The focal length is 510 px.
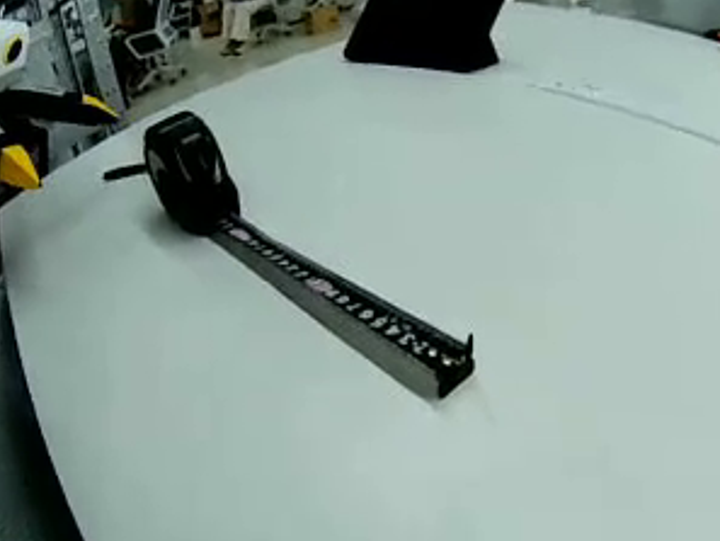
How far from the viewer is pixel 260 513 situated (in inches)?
7.36

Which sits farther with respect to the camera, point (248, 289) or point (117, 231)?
point (117, 231)

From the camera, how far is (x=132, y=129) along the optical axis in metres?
0.688

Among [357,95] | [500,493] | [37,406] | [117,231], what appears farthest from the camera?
[357,95]

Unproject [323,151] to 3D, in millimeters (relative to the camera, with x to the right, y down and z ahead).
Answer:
(-33, -101, 433)

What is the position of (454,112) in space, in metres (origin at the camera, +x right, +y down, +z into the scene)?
(0.082, -0.145, 0.449)

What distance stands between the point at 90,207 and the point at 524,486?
1.589 ft

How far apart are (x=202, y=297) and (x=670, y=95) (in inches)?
18.79

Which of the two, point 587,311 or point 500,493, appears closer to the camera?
point 500,493

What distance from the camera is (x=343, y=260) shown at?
304 mm

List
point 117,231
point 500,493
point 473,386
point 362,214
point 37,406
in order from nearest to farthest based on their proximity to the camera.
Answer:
point 500,493
point 473,386
point 37,406
point 362,214
point 117,231

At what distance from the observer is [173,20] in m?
4.206

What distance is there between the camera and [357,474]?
0.635ft

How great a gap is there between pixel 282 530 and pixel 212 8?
505.6 cm

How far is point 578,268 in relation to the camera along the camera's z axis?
10.28 inches

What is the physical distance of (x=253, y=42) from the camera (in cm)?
426.9

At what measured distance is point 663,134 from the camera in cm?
37.3

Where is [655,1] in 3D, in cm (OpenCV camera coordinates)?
(65.0, -65.3, 93.5)

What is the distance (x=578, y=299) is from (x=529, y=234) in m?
0.061

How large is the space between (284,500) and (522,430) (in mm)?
101

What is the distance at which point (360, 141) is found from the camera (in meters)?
0.433

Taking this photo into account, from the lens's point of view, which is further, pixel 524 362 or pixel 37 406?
pixel 37 406

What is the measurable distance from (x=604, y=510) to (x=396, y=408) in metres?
0.096
